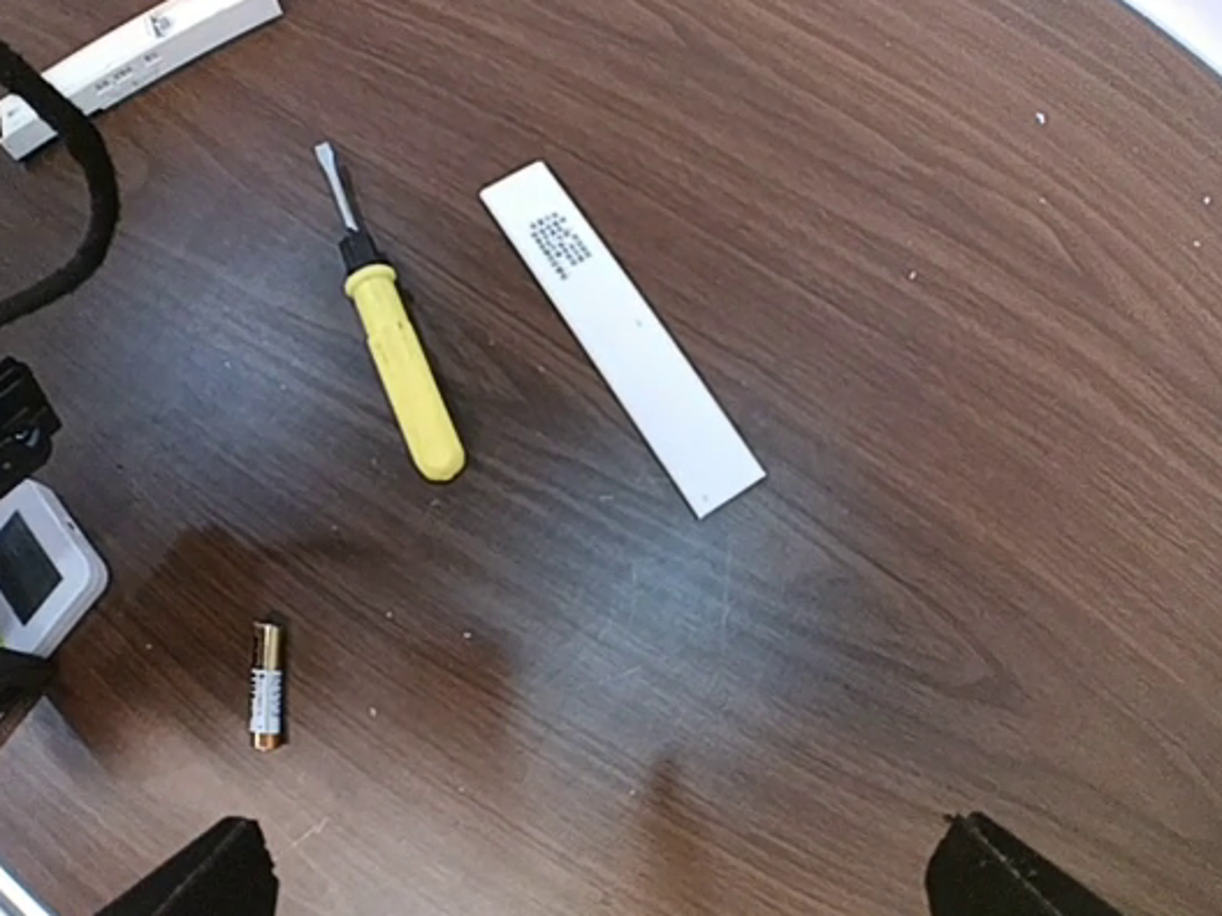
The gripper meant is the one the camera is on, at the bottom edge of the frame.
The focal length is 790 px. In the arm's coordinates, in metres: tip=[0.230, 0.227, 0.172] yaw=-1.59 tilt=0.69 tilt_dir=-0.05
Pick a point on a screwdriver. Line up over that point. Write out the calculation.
Screwdriver: at (411, 390)
Going straight down, the gripper lands at: (590, 755)
Error right in the image ≈ -0.059 m
Error up in the image ≈ 0.122 m
Image right, in the arm's axes = (cos(yaw), sin(yaw)) = (cos(-1.59), sin(-1.59)) = (-0.019, -1.000)
Image up, in the arm's axes = (-sin(yaw), cos(yaw)) = (1.000, -0.019)
Move = error right × image right + error up × image up = -0.059 × (-0.019, -1.000) + 0.122 × (1.000, -0.019) = (0.123, 0.057) m
New position = tip + move = (0.230, 0.227) + (0.123, 0.057) = (0.353, 0.284) m
Length of the move = √(0.123² + 0.057²) = 0.136 m
Lined up to begin with (within 0.02 m)? 0.136 ≥ 0.02, so no
